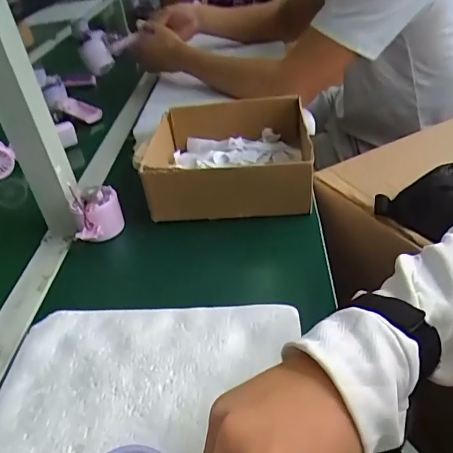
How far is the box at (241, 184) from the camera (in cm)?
63.5
